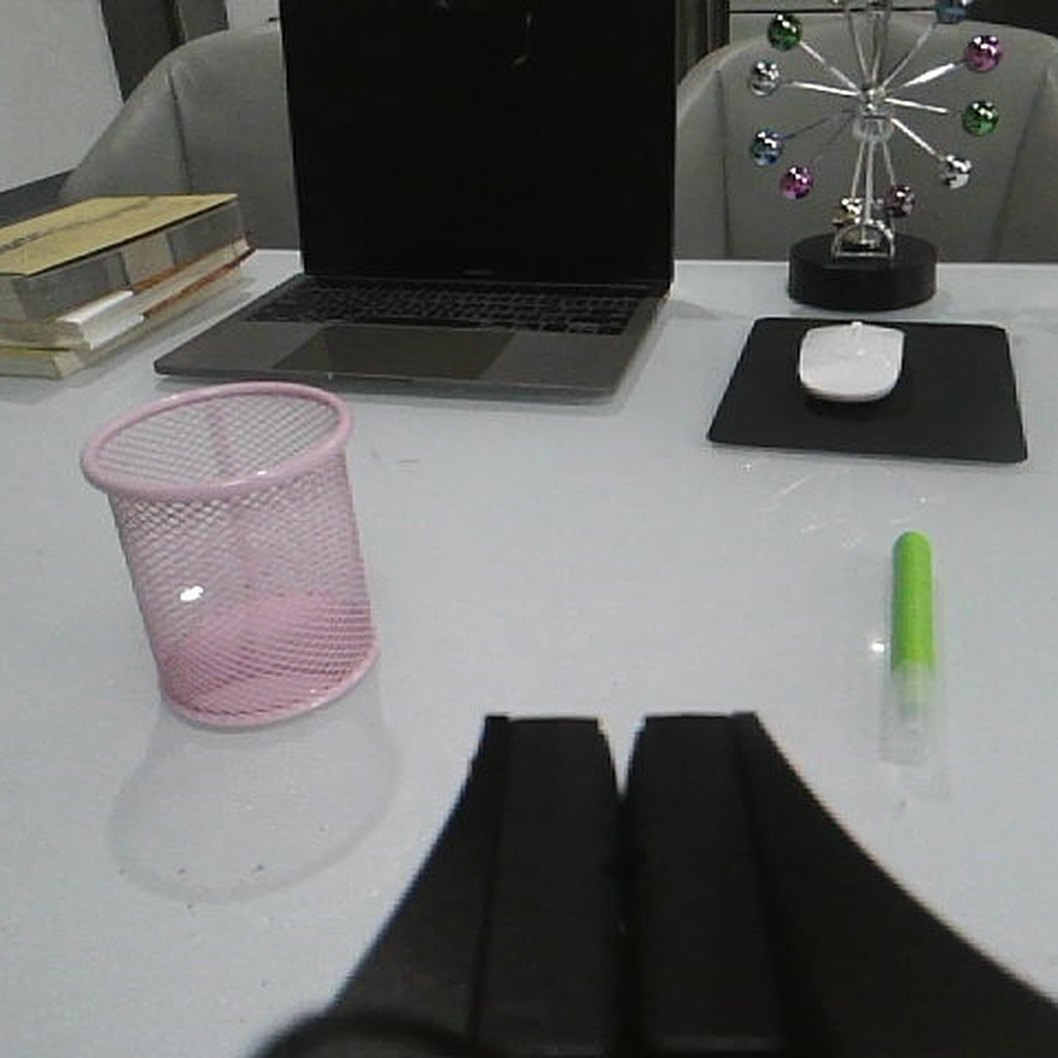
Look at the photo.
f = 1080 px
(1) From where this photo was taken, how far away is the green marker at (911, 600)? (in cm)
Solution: 41.8 cm
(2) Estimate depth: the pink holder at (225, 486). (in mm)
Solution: 343 mm
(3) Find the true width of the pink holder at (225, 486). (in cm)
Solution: 7.7 cm
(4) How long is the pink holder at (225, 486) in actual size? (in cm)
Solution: 12.6 cm
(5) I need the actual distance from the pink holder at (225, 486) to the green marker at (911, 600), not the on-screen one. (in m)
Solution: 0.252 m
